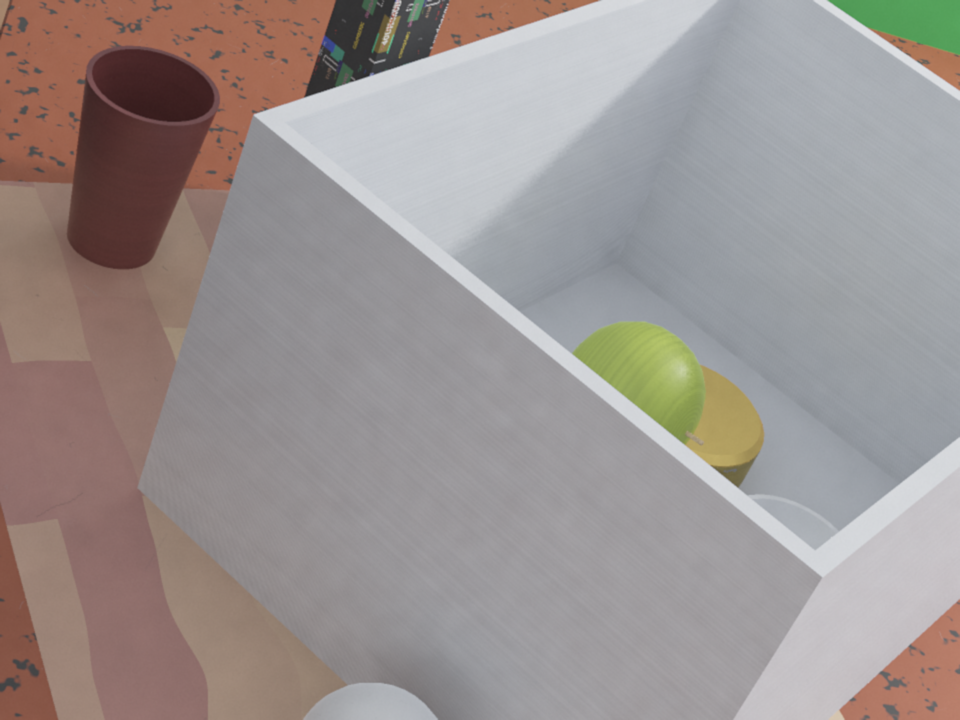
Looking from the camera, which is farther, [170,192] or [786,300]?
[786,300]

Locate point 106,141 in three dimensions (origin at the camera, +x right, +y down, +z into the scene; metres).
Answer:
(-0.190, -0.111, 1.014)

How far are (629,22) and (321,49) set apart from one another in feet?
0.558

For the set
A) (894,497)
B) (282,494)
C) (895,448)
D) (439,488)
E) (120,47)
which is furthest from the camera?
(895,448)

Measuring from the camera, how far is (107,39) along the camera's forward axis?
1238 millimetres

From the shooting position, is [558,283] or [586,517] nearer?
[586,517]

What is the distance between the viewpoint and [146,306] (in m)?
1.056

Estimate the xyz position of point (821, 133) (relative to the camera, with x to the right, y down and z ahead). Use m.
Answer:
(0.190, -0.126, 1.110)

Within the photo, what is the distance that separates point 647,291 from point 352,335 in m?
0.422

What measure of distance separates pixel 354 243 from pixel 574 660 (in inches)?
7.52

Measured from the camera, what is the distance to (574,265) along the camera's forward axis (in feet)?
3.864

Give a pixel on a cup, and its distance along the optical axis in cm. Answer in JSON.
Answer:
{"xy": [135, 151], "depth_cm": 101.3}

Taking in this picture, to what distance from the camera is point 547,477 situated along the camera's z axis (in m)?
0.784

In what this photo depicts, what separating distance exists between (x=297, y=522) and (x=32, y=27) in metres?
0.474

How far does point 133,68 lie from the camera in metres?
1.053

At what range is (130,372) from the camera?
1012 millimetres

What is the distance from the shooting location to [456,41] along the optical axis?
138.0 cm

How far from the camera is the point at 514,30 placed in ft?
3.114
